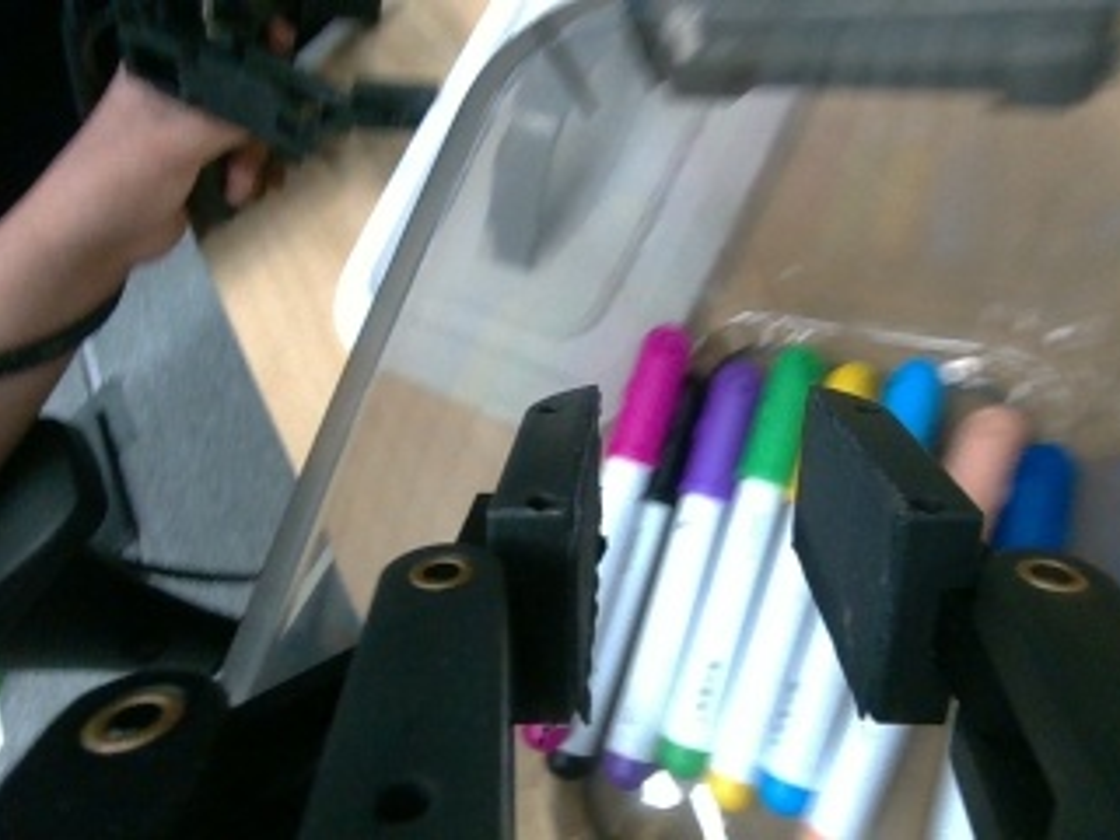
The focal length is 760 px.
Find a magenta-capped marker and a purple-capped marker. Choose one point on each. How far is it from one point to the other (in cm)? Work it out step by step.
Magenta-capped marker: at (659, 372), depth ~ 25.0 cm
Purple-capped marker: at (705, 488), depth ~ 24.0 cm
Difference in the image plane ~ 3.9 cm
Depth difference = 25.0 - 24.0 = 1.0 cm
Total distance = sqrt(difference in the image plane**2 + depth difference**2) = sqrt(3.9**2 + 1.0**2) = 4.0 cm
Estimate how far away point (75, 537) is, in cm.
38.1
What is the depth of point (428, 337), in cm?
17.5
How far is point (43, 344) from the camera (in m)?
0.37
